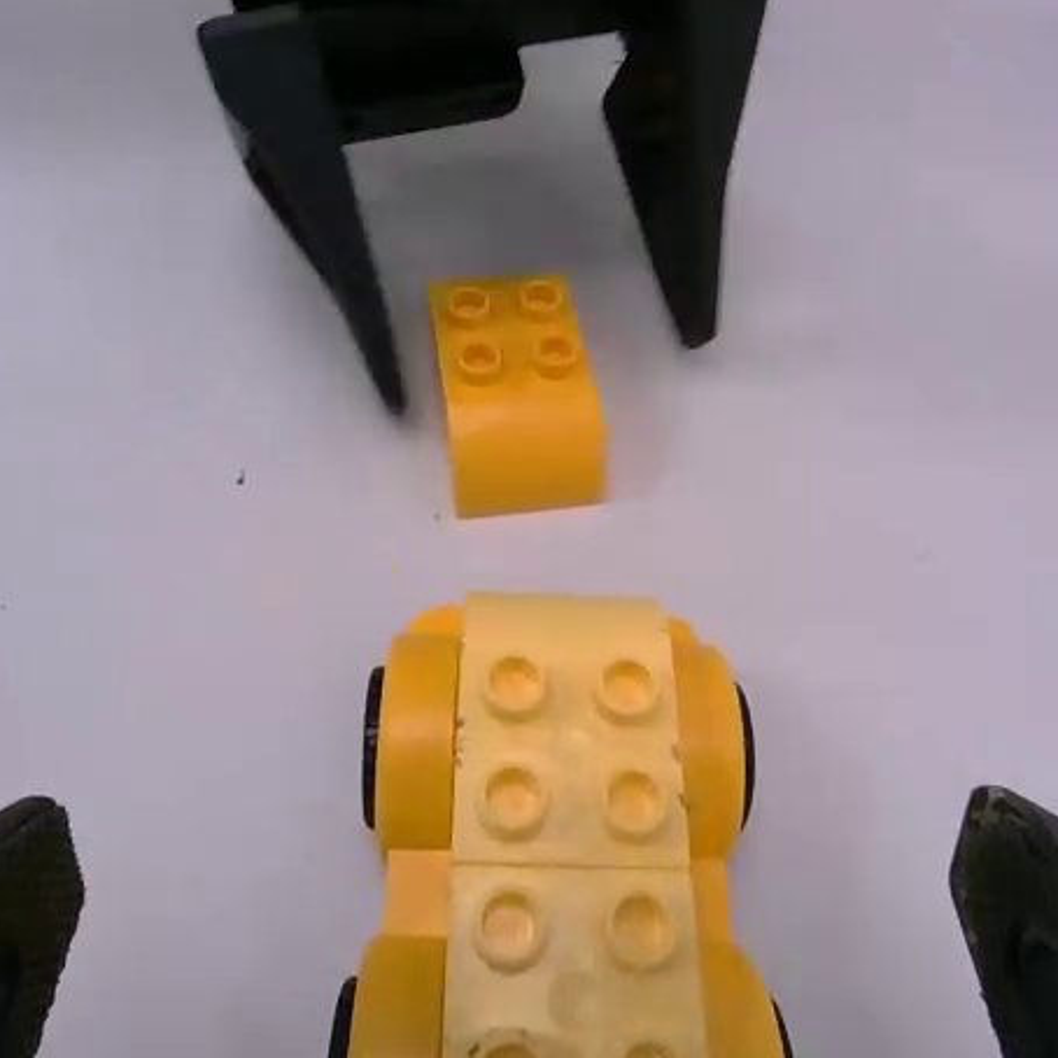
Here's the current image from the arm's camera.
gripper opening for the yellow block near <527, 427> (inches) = 1.2
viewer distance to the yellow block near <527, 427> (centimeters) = 18.6
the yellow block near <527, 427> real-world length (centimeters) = 5.3
